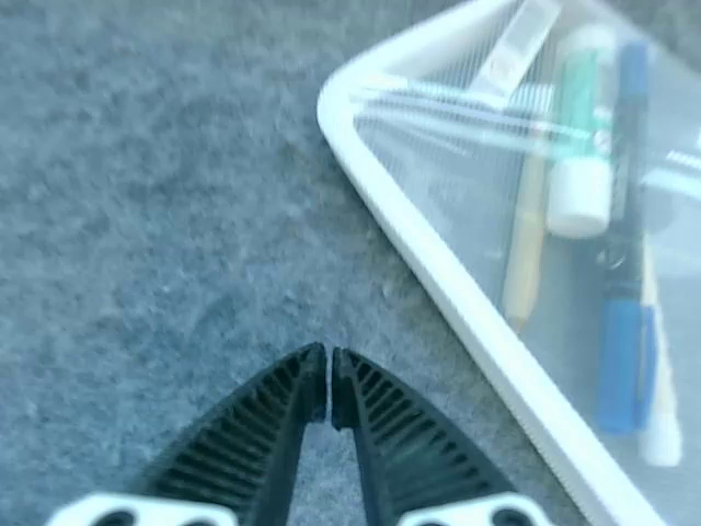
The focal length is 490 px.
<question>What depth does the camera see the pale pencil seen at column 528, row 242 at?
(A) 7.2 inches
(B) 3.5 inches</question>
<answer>A</answer>
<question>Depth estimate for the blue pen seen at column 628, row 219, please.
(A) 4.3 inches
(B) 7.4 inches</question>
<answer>B</answer>
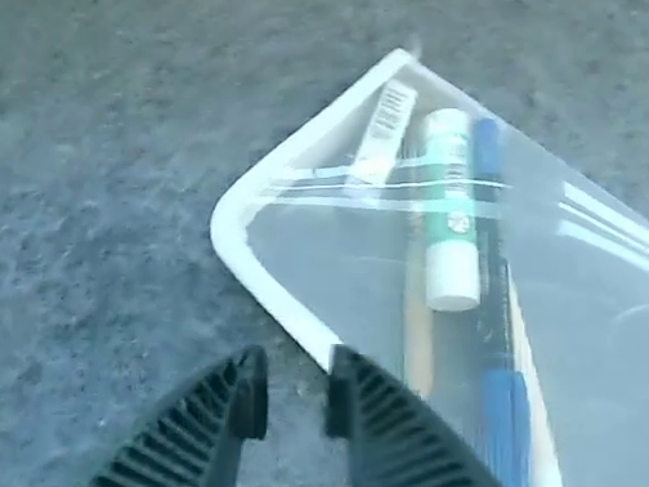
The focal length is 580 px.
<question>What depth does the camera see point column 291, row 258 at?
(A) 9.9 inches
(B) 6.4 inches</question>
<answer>A</answer>
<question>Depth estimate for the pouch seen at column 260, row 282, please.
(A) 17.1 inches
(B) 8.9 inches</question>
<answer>B</answer>
